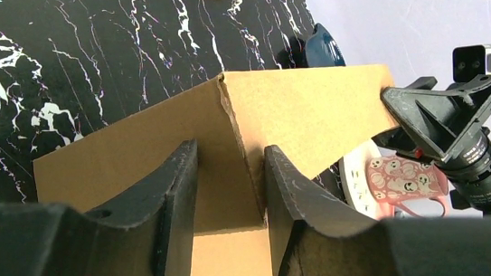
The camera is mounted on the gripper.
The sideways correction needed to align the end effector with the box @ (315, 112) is 2 in to the right.
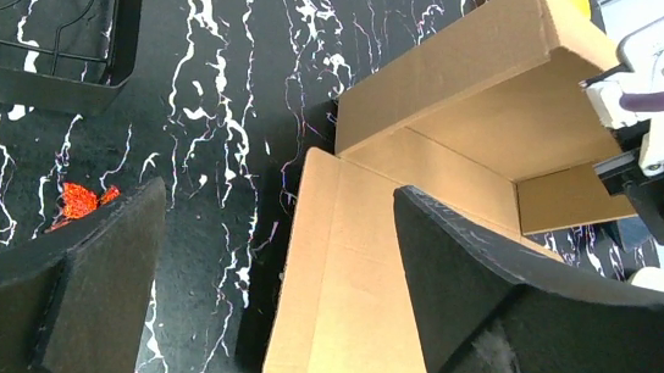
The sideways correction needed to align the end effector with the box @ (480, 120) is 7 in to the right.
